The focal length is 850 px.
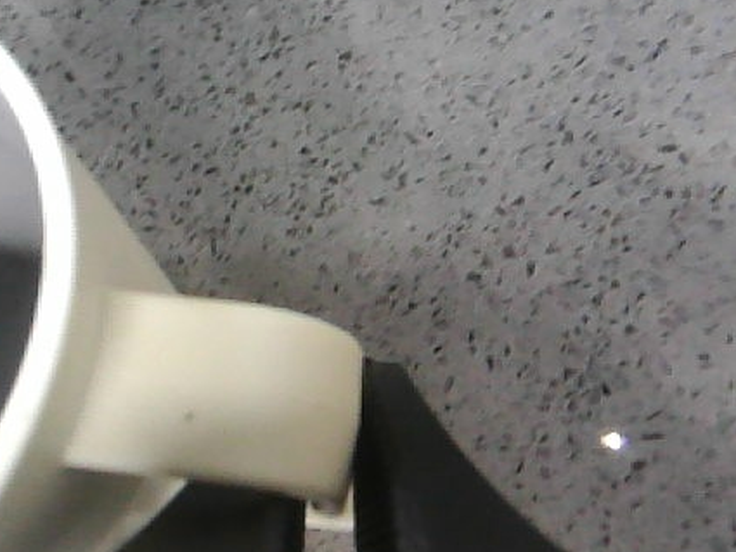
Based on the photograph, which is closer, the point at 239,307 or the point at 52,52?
the point at 239,307

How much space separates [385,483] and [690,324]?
111mm

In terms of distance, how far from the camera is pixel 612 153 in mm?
189

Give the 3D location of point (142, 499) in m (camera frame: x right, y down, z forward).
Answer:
(-0.026, 0.025, 0.098)

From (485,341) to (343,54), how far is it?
0.239ft

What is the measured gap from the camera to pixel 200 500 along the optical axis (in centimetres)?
8.0

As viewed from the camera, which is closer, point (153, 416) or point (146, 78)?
point (153, 416)

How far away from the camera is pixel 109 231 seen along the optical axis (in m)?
0.10

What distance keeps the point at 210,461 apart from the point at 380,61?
13.3 centimetres

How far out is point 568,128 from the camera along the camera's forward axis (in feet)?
0.63

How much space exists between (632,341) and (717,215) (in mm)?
33

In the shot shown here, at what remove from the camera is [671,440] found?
178 millimetres

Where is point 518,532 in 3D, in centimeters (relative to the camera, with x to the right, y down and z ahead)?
(1.3, 2.2, 7.6)

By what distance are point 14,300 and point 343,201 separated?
7.1cm

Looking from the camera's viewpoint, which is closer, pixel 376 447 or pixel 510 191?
pixel 376 447

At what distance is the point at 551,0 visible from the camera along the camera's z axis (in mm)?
197

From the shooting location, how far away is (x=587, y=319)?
0.18 meters

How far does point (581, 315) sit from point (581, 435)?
0.02 metres

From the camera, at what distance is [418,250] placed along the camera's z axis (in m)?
0.19

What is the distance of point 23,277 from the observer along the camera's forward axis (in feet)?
0.52

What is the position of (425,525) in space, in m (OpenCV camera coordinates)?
(0.005, 0.022, 0.077)
